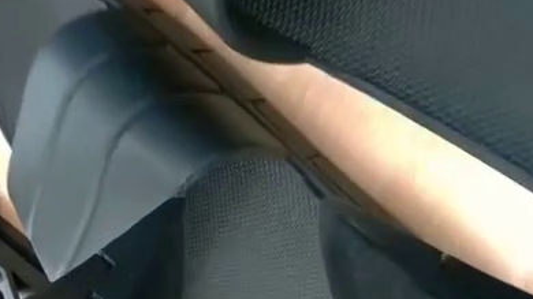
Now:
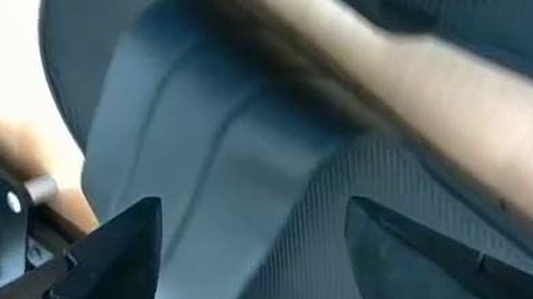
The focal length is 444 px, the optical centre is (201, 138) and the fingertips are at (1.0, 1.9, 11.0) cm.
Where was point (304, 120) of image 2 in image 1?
[185, 135]
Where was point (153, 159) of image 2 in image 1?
[60, 166]
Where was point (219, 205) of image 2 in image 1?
[116, 210]
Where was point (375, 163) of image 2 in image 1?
[257, 176]
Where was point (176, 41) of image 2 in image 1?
[85, 57]
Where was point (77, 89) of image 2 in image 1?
[10, 98]
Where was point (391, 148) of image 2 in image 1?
[275, 163]
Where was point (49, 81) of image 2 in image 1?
out of view
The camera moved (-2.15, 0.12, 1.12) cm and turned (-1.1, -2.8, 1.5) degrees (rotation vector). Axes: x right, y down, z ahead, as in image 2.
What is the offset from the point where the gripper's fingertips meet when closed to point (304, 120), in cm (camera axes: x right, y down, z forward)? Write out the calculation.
Match in image 1: (185, 135)
Lens distortion: small
Without the rotation = (185, 135) rotated by (1.1, 2.8, -1.5) degrees = (207, 127)
Shift in x = 207 − 304 = -97 px
Pixels from centre = 207 − 201 = 6 px
Depth = (focal length × move right − pixels from centre × move ahead) / shift = (444 × (-2.15) − 6 × 1.12) / (-97) = (-954.6 − 6.72) / (-97) = -961.32 / (-97) = 9.9 cm
Right of the camera = (x − centre x) × depth / focal length = (304 − 201) × 9.9 / 444 = 2.3 cm
Down from the camera = (y − centre y) × depth / focal length = (120 − 138) × 9.9 / 444 = -0.4 cm
From the fingertips = (right, down, depth) − fingertips = (2.3, -0.4, 9.9) − (1.0, 1.9, 11.0) = (1.3, -2.3, -1.1) cm
Between the fingers? no
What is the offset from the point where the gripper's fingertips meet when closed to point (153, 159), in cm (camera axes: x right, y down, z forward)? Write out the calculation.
Match in image 1: (60, 166)
Lens distortion: small
Without the rotation = (60, 166) rotated by (1.1, 2.8, -1.5) degrees = (84, 160)
Shift in x = 84 − 153 = -69 px
Pixels from centre = 84 − 201 = -117 px
Depth = (focal length × move right − pixels from centre × move ahead) / shift = (444 × (-2.15) − (-117) × 1.12) / (-69) = (-954.6 − (-131.04)) / (-69) = -823.56 / (-69) = 11.9 cm
Right of the camera = (x − centre x) × depth / focal length = (153 − 201) × 11.9 / 444 = -1.3 cm
Down from the camera = (y − centre y) × depth / focal length = (159 − 138) × 11.9 / 444 = 0.6 cm
From the fingertips = (right, down, depth) − fingertips = (-1.3, 0.6, 11.9) − (1.0, 1.9, 11.0) = (-2.3, -1.3, 0.9) cm
Between the fingers? maybe
